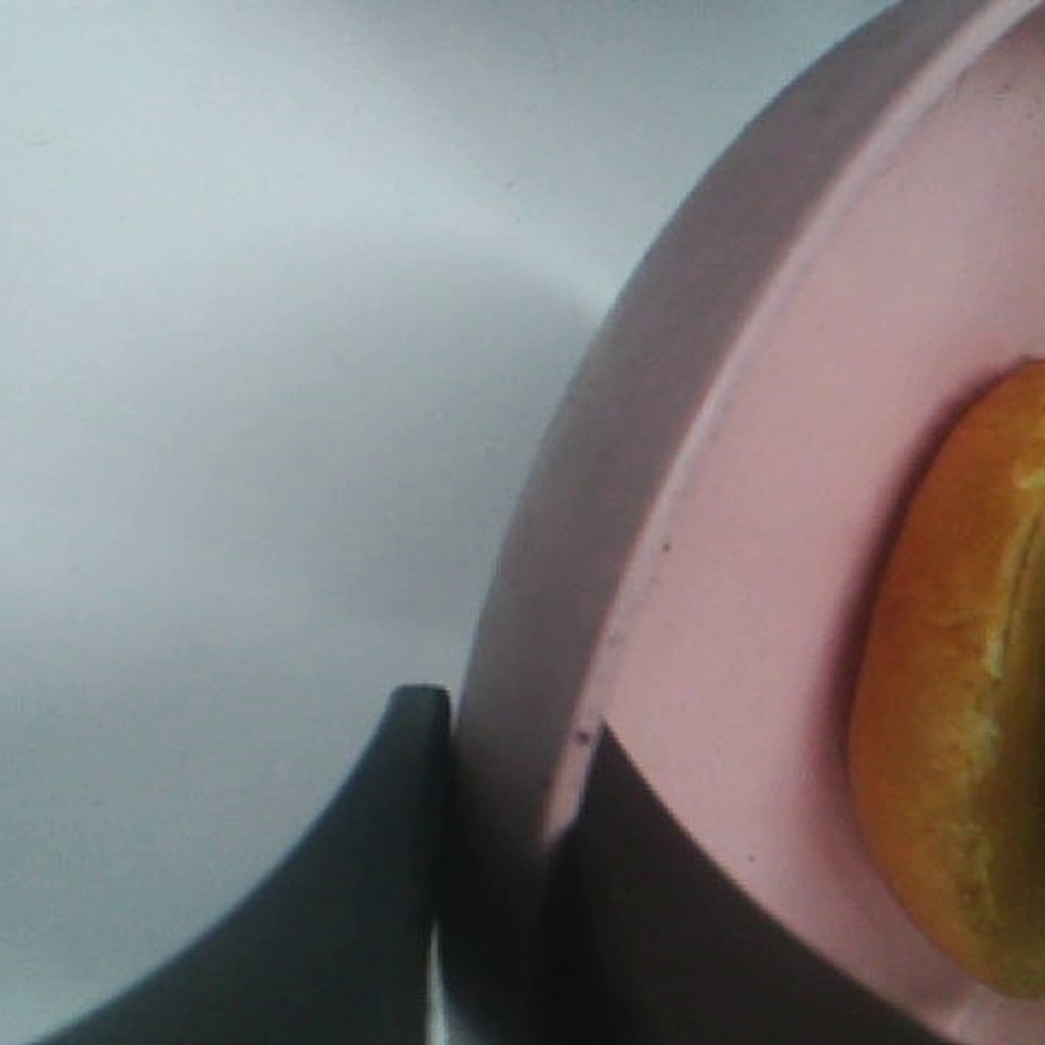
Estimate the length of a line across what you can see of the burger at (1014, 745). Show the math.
Physical span ≈ 9.1 cm
Endpoints: (1014, 369), (1014, 996)
Span in pixels = 996 − 369 = 627 px
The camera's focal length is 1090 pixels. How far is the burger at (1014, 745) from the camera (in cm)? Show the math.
Depth = focal length × physical span ÷ span in pixels = 1090 × 9.1 ÷ 627 = 15.8 cm
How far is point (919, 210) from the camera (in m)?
0.139
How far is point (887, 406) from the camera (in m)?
0.153
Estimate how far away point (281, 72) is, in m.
0.234
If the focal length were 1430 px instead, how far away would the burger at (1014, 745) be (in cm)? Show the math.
Depth = focal length × physical span ÷ span in pixels = 1430 × 9.1 ÷ 627 = 20.8 cm
